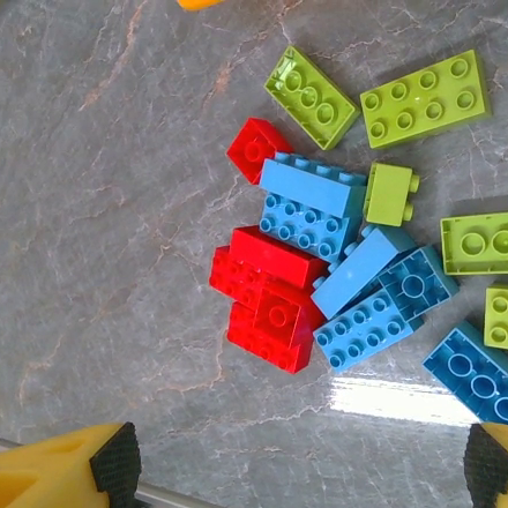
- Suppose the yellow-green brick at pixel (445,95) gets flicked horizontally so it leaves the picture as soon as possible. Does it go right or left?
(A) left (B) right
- B
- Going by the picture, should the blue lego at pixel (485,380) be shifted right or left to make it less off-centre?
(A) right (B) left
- B
